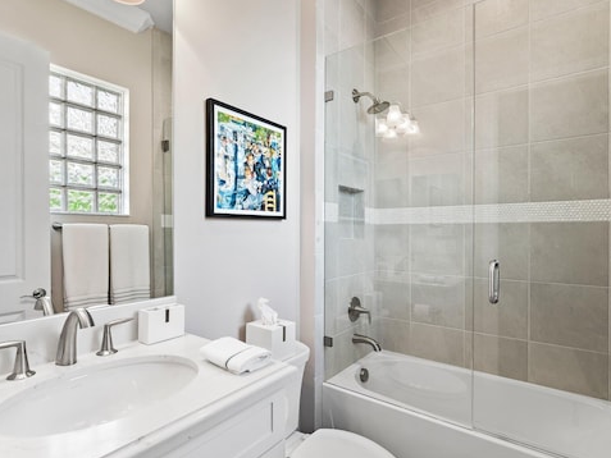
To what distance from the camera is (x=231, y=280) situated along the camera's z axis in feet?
5.04

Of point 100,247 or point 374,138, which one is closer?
point 100,247

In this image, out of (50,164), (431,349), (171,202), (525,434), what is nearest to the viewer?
(50,164)

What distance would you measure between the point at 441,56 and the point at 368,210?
989mm

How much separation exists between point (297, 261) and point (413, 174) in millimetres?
872

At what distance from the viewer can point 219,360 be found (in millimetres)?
929

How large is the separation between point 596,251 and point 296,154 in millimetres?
1547

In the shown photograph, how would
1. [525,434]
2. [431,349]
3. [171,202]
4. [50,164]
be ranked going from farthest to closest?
[431,349] → [525,434] → [171,202] → [50,164]

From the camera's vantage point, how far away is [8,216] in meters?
0.87

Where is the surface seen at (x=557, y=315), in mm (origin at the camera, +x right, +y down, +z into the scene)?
(1303, 444, 1869)

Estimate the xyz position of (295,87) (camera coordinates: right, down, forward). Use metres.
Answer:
(-0.06, -0.76, 1.91)

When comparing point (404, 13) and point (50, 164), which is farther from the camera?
point (404, 13)

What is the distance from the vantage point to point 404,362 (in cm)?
214

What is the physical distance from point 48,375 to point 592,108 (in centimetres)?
240

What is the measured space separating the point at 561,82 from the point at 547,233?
2.56ft

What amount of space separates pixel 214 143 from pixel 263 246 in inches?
21.2

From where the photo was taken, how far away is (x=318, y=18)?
1906mm

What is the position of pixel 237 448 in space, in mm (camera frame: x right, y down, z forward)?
(-152, 491, 809)

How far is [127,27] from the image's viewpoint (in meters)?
1.13

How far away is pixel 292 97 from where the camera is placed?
6.19 feet

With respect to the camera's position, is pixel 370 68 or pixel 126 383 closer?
pixel 126 383

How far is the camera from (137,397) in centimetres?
96

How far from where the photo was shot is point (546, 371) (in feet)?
6.20
